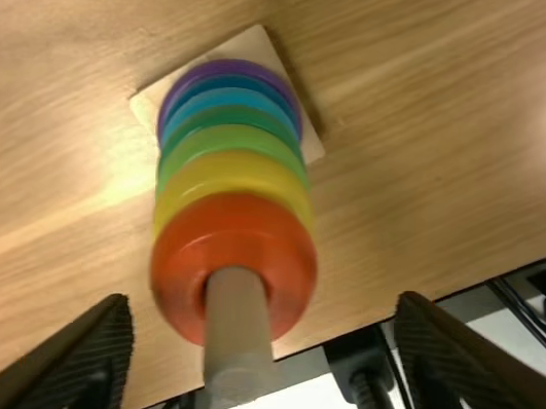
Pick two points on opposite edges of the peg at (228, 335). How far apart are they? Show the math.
Actual size ~ 1.3 cm
Edge pixels: (206, 337), (270, 332)
Size in the image = sqrt((270 - 206)**2 + (337 - 332)**2) = 64 px
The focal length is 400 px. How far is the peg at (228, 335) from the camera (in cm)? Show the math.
Depth = focal length * actual size / size in the image = 400 * 1.3 / 64 = 8.1 cm
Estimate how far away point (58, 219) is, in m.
0.26
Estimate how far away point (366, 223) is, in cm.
28.1
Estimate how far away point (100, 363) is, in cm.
6.2
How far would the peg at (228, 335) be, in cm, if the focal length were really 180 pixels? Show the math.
Depth = focal length * actual size / size in the image = 180 * 1.3 / 64 = 3.7 cm
